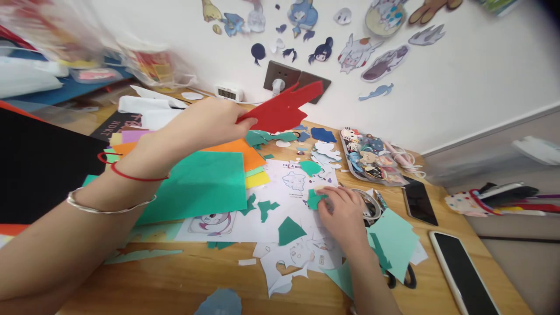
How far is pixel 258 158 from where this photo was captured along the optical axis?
31.5cm

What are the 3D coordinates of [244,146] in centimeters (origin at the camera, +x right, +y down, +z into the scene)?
(-8.1, -3.6, 31.5)

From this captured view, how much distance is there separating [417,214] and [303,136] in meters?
0.48

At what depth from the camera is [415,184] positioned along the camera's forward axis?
53.6 centimetres

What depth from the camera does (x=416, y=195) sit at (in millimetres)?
494

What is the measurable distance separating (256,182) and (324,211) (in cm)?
14.9

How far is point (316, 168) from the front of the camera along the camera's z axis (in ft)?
1.17

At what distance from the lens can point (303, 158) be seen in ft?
1.20

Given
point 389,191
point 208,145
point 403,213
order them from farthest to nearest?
point 389,191 → point 403,213 → point 208,145

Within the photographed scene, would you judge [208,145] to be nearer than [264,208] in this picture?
Yes

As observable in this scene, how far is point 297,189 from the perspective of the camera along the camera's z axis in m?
0.30

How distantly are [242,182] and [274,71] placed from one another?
1.213 ft

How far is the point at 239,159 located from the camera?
283 millimetres

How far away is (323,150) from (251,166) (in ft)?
0.74

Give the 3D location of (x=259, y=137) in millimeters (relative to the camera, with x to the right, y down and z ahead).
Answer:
(-50, -67, 344)

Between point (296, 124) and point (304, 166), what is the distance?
14.1 centimetres

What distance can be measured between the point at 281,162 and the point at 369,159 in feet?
0.87

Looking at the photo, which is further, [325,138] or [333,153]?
[325,138]

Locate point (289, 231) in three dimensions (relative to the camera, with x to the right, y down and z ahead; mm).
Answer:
(17, 171, 243)

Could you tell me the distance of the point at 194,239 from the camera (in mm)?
203

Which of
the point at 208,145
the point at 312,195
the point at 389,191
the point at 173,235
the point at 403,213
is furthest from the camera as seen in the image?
the point at 389,191

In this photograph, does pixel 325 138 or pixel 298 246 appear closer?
pixel 298 246

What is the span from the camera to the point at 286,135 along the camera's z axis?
39.4 cm
